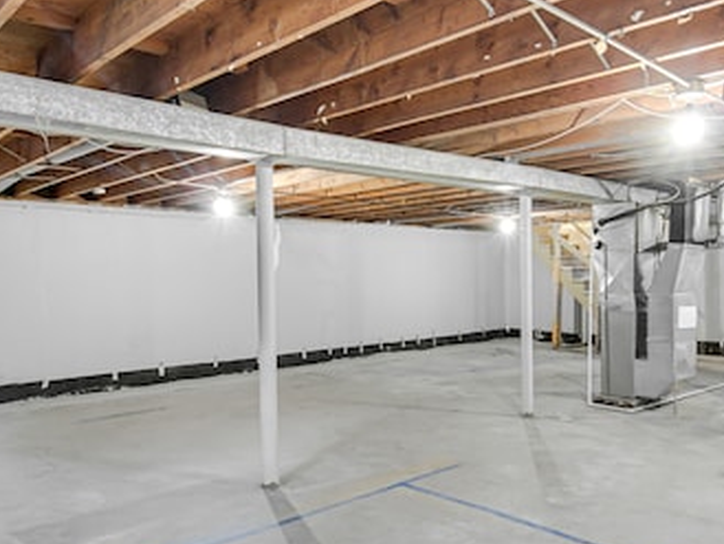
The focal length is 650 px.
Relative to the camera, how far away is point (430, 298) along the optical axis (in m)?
11.1

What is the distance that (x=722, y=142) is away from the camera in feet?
14.6

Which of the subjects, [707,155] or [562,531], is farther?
[707,155]

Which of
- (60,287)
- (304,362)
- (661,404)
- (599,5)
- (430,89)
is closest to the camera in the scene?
(599,5)

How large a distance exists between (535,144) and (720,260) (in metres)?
6.20

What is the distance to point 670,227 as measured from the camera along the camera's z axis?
5676mm

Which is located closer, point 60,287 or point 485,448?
point 485,448

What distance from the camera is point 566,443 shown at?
444 centimetres

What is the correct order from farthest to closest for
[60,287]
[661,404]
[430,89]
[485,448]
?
[60,287] > [661,404] > [485,448] > [430,89]

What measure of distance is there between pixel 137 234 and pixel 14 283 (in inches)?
56.5

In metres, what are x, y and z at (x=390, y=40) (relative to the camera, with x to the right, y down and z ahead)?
(0.14, -0.99, 2.91)

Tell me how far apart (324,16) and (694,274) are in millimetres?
5140

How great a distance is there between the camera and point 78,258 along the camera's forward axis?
7.63m

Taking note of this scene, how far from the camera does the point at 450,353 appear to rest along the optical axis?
10142 millimetres

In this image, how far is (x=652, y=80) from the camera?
3.24 meters

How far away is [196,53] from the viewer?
321cm

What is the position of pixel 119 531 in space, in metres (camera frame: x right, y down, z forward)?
(-1.16, 1.27, 3.19)

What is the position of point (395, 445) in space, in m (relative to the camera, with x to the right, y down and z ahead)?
(0.25, 1.25, 4.58)

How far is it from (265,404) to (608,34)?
2.60 meters

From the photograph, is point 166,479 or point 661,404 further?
point 661,404

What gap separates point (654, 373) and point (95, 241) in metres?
6.14

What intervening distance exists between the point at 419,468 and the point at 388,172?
1940 millimetres

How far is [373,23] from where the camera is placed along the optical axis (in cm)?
300
